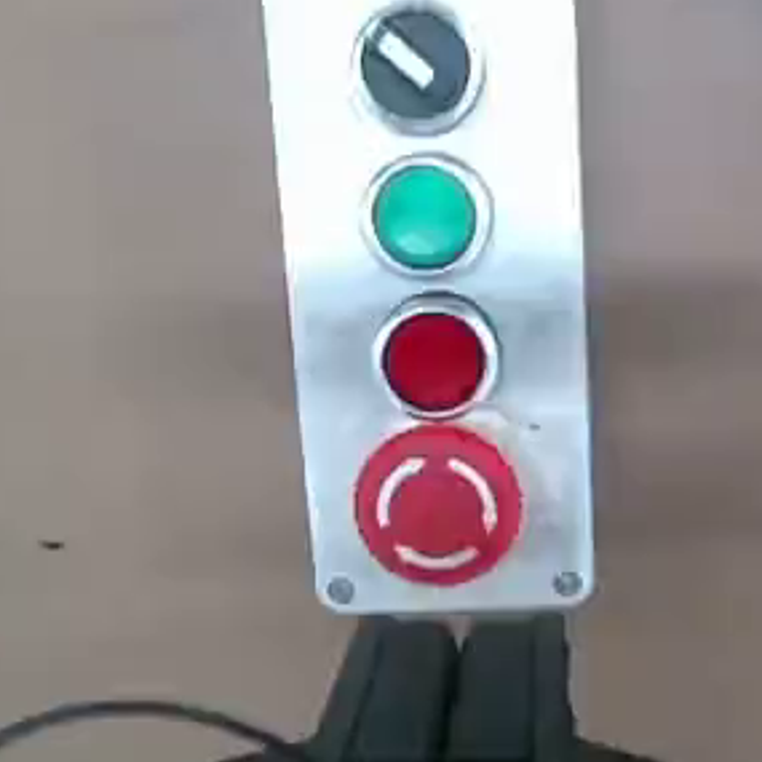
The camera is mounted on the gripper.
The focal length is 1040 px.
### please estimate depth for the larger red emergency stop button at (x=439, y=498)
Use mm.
Approx. 236 mm

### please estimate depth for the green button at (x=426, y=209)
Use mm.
Approx. 233 mm

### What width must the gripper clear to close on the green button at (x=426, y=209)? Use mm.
Approx. 24 mm

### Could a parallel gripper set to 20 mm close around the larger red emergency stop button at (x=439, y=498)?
Nope

